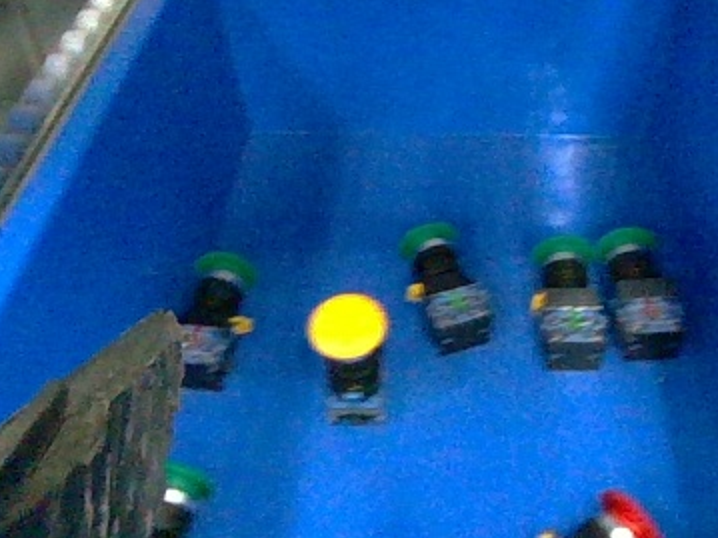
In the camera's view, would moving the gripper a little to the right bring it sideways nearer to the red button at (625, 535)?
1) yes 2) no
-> 1
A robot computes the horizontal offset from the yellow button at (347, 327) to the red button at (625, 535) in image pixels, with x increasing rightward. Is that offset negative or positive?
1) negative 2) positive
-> 2
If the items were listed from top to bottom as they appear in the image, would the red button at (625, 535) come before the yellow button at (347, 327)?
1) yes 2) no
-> 2
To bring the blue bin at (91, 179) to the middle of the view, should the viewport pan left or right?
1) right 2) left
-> 2
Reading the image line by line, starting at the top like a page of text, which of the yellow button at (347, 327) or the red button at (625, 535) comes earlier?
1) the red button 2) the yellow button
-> 2
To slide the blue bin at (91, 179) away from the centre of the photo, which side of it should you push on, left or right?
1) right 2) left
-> 1
